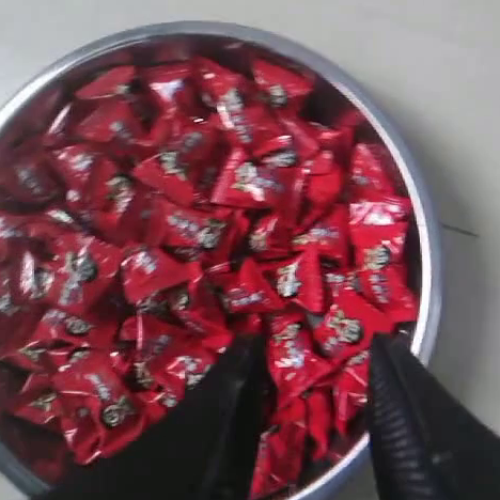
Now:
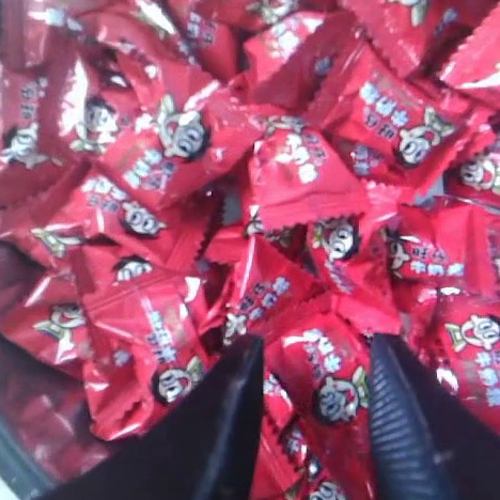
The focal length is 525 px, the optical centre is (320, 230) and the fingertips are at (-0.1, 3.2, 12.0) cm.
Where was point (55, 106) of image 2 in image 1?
[17, 279]
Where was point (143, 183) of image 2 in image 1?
[69, 300]
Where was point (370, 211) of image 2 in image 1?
[190, 278]
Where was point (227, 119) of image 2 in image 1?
[103, 254]
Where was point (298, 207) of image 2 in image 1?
[149, 286]
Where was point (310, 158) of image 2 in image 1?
[151, 260]
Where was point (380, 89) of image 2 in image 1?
[177, 216]
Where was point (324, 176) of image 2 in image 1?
[160, 267]
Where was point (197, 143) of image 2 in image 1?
[90, 270]
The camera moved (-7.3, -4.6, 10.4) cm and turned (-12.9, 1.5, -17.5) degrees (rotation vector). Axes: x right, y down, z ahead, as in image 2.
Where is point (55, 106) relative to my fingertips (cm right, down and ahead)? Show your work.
Match in image 1: (17, 279)
Lens distortion: too large to triangulate
Estimated depth ≈ 14.3 cm
Right of the camera = (x - centre x) * depth / focal length = (55 - 320) * 14.3 / 525 = -7.2 cm
Down from the camera = (y - centre y) * depth / focal length = (106 - 230) * 14.3 / 525 = -3.4 cm
Offset = (right, down, depth) - fingertips = (-7.2, -3.4, 14.3) - (-0.1, 3.2, 12.0) = (-7.1, -6.6, 2.3) cm
Between the fingers? no
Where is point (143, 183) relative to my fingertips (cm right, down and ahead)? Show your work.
Match in image 1: (69, 300)
Lens distortion: small
Without the rotation = (69, 300) rotated by (12.9, -1.5, 17.5) degrees = (57, 100)
Shift in x = 57 - 143 = -86 px
Pixels from centre = 57 - 320 = -263 px
Depth = (focal length * move right - pixels from centre * move ahead) / shift = (525 * (-7.3) - (-263) * 10.4) / (-86) = (-3832.5 - (-2735.2)) / (-86) = -1097.3 / (-86) = 12.8 cm
Right of the camera = (x - centre x) * depth / focal length = (143 - 320) * 12.8 / 525 = -4.3 cm
Down from the camera = (y - centre y) * depth / focal length = (183 - 230) * 12.8 / 525 = -1.1 cm
Offset = (right, down, depth) - fingertips = (-4.3, -1.1, 12.8) - (-0.1, 3.2, 12.0) = (-4.2, -4.3, 0.8) cm
Between the fingers? no
